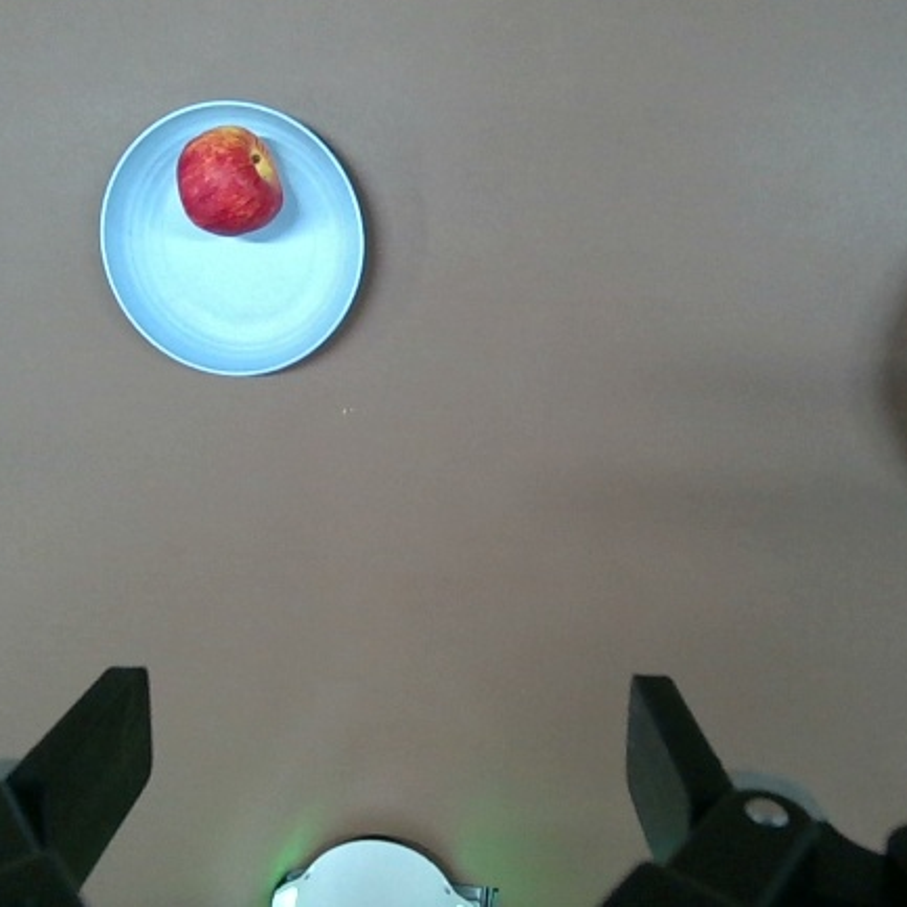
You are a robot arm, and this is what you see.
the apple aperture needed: 6.6 cm.
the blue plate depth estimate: 62.4 cm.
